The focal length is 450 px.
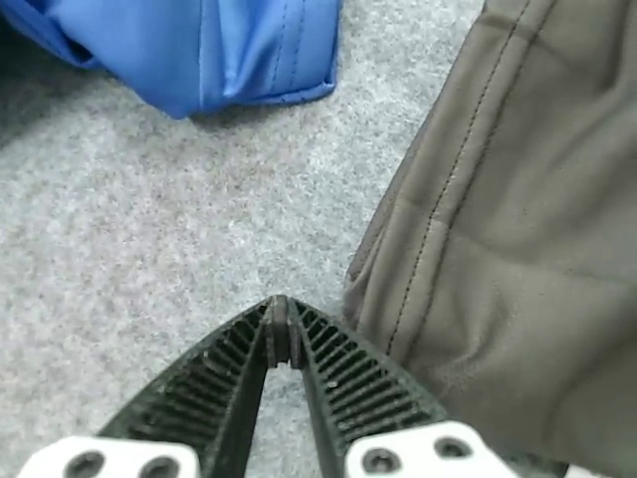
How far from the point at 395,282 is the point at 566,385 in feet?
0.163

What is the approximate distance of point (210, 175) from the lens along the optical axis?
0.491 feet

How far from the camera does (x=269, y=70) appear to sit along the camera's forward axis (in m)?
0.140

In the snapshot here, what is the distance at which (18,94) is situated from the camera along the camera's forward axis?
0.163 m

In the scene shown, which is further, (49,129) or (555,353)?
(49,129)

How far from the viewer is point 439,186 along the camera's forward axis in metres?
0.130

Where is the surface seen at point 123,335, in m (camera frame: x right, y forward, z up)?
(-0.059, 0.146, -0.032)

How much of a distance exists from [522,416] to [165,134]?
5.35 inches

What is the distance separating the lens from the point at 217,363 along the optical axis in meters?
0.099

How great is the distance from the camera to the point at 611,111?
0.425 ft

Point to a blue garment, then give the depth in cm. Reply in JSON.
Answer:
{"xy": [209, 50], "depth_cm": 13.4}

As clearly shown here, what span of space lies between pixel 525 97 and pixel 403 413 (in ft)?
0.328

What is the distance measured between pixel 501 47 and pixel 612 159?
0.149 ft

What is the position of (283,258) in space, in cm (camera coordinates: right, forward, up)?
(-0.8, 14.3, -0.7)

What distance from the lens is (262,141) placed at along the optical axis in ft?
0.490

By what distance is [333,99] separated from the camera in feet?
0.487

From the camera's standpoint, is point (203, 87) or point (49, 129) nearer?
point (203, 87)
